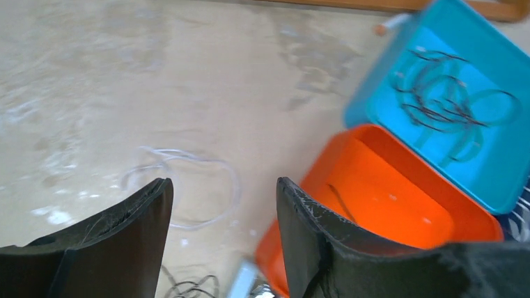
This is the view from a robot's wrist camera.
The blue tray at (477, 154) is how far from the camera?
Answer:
37.1 centimeters.
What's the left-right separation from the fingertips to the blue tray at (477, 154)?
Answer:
Right by 30.7 centimeters.
